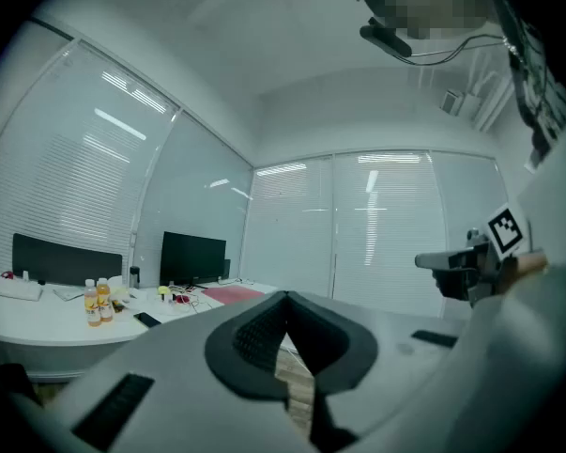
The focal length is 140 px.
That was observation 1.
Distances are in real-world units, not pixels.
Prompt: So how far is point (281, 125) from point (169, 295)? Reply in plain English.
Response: I'd say 2.65 m.

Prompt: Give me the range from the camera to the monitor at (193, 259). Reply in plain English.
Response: Roughly 1.08 m from the viewpoint.

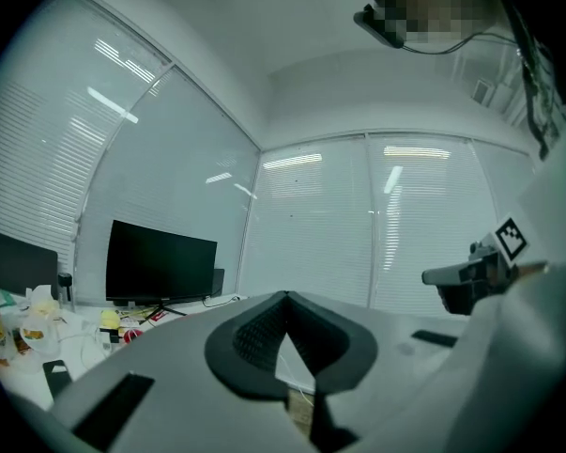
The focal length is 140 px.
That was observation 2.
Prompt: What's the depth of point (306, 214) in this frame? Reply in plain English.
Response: Estimated at 1.20 m.

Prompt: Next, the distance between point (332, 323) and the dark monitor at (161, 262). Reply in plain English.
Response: Looks like 0.86 m.

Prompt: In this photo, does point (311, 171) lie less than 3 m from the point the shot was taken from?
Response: Yes

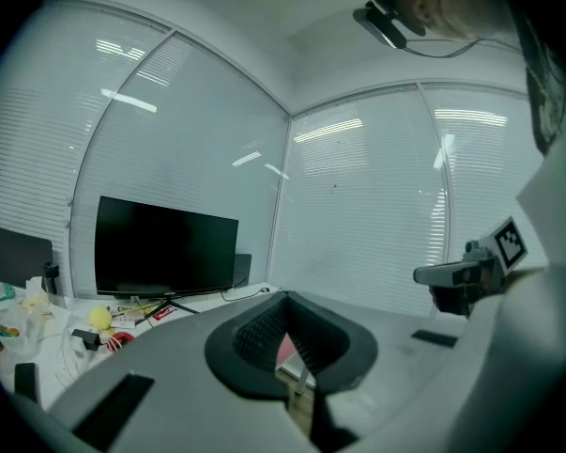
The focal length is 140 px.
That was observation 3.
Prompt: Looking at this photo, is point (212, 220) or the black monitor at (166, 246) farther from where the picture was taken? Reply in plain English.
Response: Point (212, 220) is farther.

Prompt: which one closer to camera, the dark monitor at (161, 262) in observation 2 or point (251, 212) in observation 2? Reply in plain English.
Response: The dark monitor at (161, 262) in observation 2 is in front.

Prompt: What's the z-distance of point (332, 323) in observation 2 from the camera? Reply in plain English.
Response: The depth is 0.06 m.

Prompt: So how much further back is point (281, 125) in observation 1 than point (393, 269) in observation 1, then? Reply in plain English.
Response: Just about 0.91 m.

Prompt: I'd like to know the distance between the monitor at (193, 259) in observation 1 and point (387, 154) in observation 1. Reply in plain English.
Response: Looks like 2.30 m.

